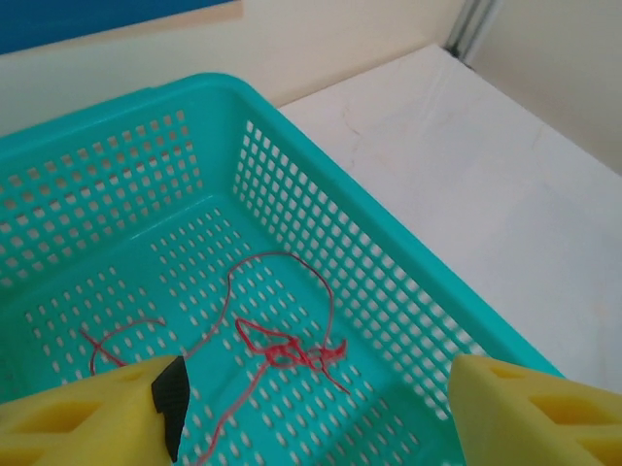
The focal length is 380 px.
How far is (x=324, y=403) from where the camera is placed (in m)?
0.27

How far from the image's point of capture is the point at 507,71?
58.5cm

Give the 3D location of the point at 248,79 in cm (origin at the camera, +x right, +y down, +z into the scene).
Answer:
(-6.4, -15.6, 38.7)

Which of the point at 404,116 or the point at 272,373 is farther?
the point at 404,116

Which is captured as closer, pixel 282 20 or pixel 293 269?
pixel 293 269

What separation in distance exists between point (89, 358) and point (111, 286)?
0.06m

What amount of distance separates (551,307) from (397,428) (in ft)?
0.63

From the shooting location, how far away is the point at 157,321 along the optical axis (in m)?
0.28

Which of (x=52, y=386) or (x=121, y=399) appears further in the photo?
(x=52, y=386)

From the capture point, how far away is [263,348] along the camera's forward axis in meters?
0.29

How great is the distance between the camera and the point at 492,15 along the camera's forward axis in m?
0.56

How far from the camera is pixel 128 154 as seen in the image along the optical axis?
10.97 inches

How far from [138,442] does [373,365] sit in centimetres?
23.9

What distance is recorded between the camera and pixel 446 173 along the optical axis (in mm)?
423

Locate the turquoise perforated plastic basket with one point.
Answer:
(389, 282)

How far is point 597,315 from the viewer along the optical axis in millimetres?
352

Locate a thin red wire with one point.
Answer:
(283, 345)

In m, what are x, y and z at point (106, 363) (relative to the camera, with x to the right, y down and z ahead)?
(-0.144, 0.092, 0.265)

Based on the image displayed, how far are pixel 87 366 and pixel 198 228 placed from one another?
132 mm
